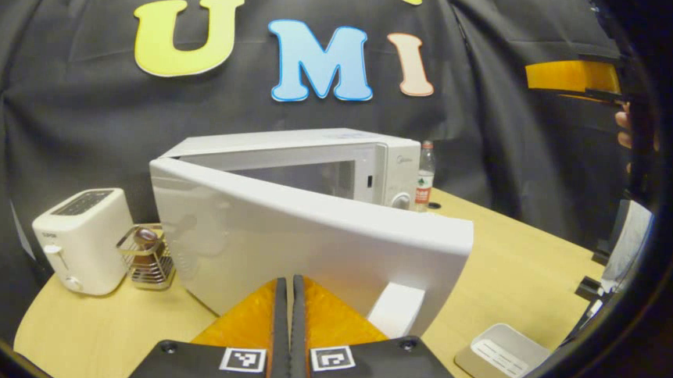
Between the spot at x=288, y=106 and the spot at x=428, y=18, the one more in the foreground is the spot at x=288, y=106.
Between the spot at x=220, y=293 and the spot at x=164, y=276, the one more in the foreground is the spot at x=220, y=293.
Between the spot at x=183, y=240 and the spot at x=382, y=145, the one more in the foreground is the spot at x=183, y=240.
The distance between the lens and the spot at x=434, y=160 is 28.4 in.
